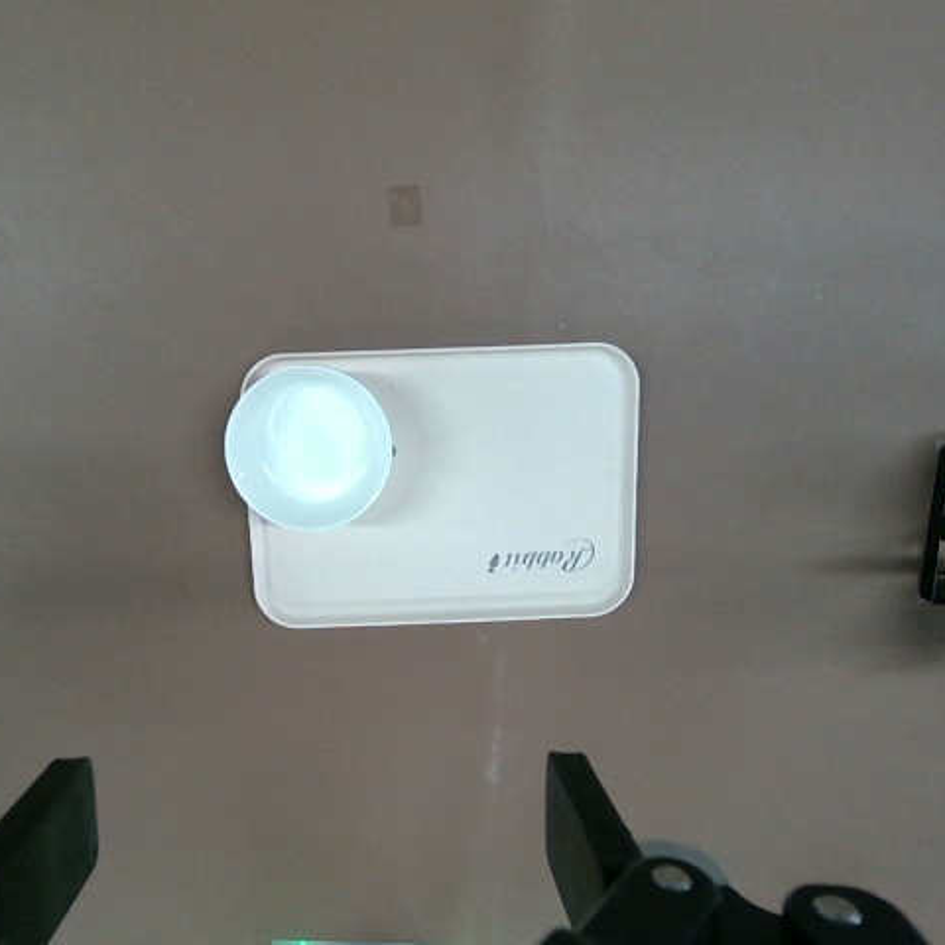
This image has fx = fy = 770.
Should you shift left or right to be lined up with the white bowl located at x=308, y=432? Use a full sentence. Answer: To center on the white bowl located at x=308, y=432, the arm must translate left.
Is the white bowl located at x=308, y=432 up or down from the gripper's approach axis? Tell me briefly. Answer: Move up.
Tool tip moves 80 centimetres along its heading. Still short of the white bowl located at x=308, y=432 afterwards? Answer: no
